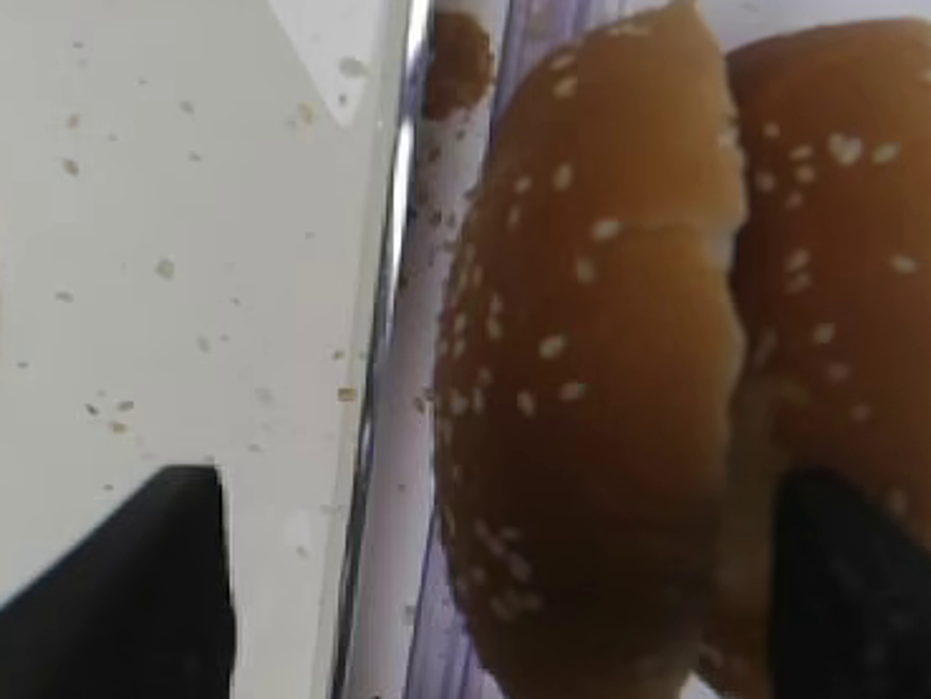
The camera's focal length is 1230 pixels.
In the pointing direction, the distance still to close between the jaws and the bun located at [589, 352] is 7 mm.
